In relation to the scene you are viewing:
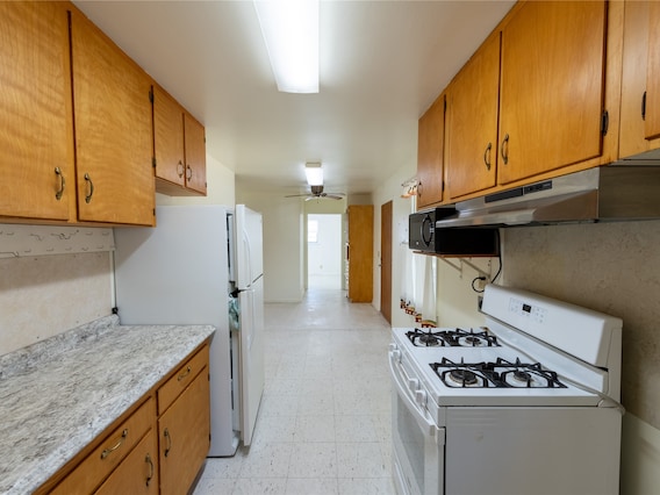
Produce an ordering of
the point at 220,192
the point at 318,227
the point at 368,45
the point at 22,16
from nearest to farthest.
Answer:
the point at 22,16, the point at 368,45, the point at 220,192, the point at 318,227

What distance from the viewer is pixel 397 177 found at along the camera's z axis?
158 inches

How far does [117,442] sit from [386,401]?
2.13m

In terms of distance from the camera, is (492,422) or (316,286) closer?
(492,422)

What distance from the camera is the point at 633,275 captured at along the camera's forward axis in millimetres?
1020

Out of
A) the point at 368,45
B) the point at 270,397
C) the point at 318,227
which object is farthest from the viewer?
the point at 318,227

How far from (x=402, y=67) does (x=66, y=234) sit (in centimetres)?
193

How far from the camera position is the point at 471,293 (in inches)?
80.8

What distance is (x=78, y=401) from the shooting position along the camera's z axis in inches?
40.0

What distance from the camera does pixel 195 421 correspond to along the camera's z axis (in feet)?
5.49

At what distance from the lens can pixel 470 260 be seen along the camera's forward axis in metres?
2.07

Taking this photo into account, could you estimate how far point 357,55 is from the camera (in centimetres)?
142

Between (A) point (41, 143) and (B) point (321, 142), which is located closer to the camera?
(A) point (41, 143)

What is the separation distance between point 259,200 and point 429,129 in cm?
478

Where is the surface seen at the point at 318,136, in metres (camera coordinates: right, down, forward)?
(-0.10, -0.96, 2.57)

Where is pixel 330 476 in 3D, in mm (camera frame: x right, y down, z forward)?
(2, 1423, 1846)

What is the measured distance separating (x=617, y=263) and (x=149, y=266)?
2.32 meters

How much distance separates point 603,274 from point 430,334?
83 centimetres

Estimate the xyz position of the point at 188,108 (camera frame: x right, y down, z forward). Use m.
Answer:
(-0.95, -0.94, 1.99)

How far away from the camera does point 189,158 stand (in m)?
2.06

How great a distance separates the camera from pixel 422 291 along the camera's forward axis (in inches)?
117

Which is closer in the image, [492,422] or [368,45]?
[492,422]

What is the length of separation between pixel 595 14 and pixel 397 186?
3202mm
